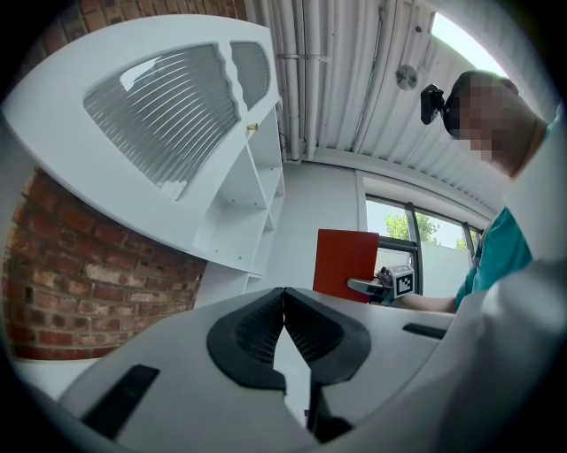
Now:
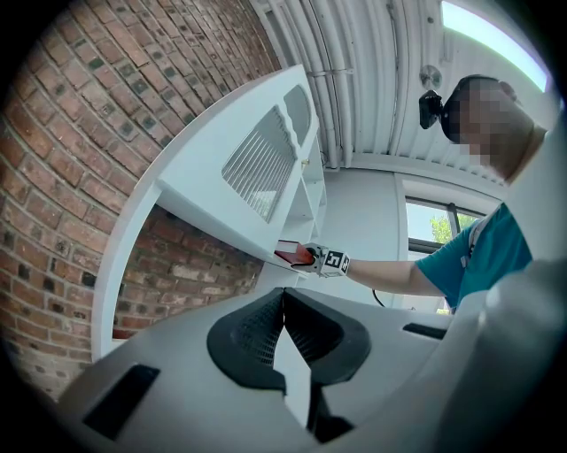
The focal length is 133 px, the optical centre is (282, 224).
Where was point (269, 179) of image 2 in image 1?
[183, 130]
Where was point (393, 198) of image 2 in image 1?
[353, 195]
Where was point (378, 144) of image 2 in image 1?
[342, 140]
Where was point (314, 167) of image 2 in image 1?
[269, 149]
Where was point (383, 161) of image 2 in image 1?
[345, 157]
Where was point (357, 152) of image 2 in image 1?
[320, 146]
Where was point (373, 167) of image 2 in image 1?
[335, 163]
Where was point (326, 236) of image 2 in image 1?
[282, 230]
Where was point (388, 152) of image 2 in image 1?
[351, 149]
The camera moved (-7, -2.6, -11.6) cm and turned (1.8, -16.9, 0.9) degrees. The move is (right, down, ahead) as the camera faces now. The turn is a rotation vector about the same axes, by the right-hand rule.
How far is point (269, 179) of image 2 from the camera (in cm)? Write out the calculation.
In image 1: (183, 130)
Lens distortion: too large to triangulate
Depth ≈ 30.5 cm
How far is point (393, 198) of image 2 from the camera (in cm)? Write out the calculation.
In image 1: (353, 195)
Lens distortion: too large to triangulate
Depth ≈ 123.8 cm
